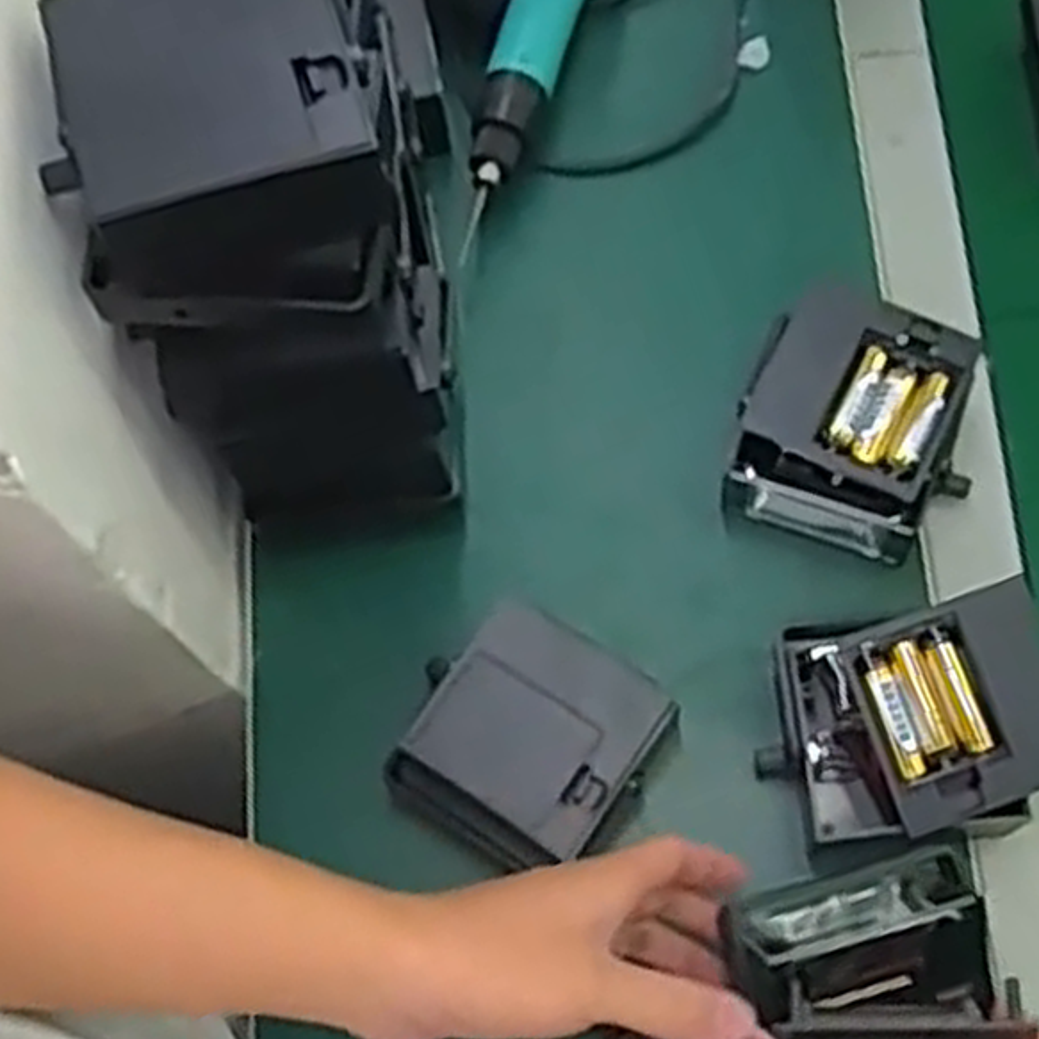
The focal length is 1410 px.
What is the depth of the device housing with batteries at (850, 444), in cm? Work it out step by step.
Edges: (899, 308), (824, 545)
Real size: about 10.8 cm
Size in pixels = sqrt((899 - 824)^2 + (545 - 308)^2) = 249 px
Depth = focal length * real size / size in pixels = 1410 * 10.8 / 249 = 61.2 cm
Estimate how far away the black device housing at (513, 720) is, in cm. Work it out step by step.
Edges: (590, 638), (464, 846)
Real size: about 9.9 cm
Size in pixels = sqrt((590 - 464)^2 + (846 - 638)^2) = 243 px
Depth = focal length * real size / size in pixels = 1410 * 9.9 / 243 = 57.4 cm
